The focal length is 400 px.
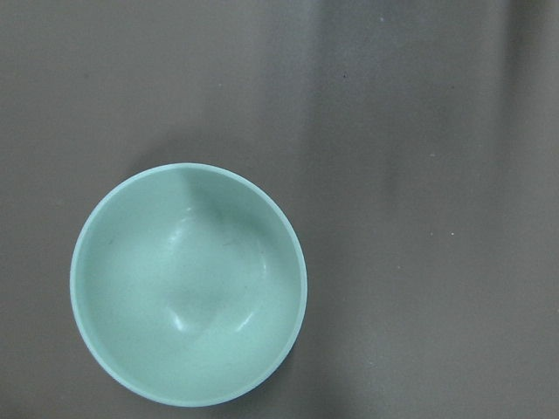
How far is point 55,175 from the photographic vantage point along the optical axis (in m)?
0.302

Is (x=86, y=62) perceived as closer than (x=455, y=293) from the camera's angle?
No

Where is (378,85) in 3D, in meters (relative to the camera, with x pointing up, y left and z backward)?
(0.088, -0.071, -0.289)

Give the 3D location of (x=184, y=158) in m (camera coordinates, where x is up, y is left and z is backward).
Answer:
(0.037, 0.071, -0.302)

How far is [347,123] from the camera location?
29.1cm

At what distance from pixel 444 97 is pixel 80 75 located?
0.882 feet

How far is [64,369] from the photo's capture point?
29.9 cm

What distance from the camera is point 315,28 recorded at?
0.965 feet

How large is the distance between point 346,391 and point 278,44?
25.8 centimetres

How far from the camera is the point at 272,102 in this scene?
29.7cm

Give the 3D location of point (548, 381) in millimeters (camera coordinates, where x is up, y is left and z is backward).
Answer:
(-120, -186, -277)

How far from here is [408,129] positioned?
28.6 centimetres

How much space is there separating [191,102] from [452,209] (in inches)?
8.07

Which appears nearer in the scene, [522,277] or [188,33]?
[522,277]

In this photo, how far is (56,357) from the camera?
29.9cm

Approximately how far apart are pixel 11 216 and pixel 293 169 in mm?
215

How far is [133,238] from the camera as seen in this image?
0.264m

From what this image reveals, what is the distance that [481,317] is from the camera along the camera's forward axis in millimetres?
281

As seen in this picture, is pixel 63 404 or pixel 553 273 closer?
pixel 553 273

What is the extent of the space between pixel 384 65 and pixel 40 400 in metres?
0.354

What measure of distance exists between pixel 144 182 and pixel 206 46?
0.121 meters
